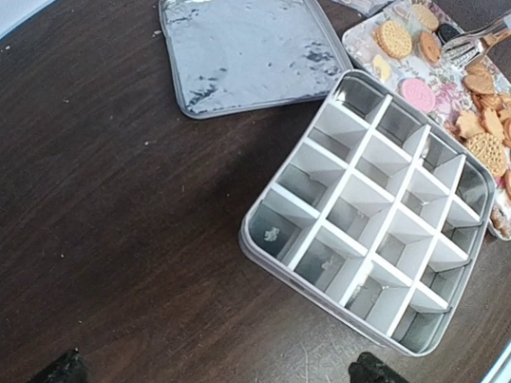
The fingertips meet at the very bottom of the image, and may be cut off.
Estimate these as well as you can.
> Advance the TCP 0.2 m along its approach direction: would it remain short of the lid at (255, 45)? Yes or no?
yes
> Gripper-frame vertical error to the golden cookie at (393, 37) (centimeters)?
up: 14.6 cm
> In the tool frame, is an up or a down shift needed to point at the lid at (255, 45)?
up
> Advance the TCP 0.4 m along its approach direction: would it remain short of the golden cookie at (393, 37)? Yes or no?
no
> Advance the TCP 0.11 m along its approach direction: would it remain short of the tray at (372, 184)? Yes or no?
yes
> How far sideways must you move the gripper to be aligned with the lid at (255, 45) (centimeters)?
right: 3.8 cm
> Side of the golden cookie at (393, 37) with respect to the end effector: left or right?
right
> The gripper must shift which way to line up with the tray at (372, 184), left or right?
right
